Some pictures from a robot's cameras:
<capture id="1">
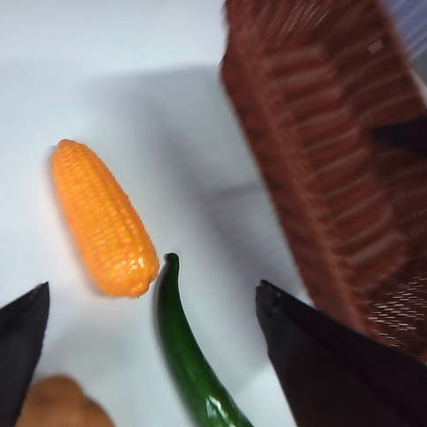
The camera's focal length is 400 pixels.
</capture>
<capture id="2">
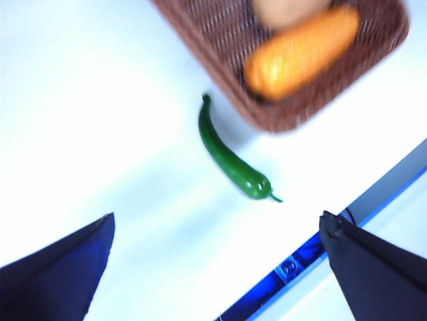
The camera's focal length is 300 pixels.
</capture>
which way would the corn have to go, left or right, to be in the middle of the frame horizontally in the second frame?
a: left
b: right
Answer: a: left
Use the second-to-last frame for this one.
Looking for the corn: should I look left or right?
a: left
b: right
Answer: a: left
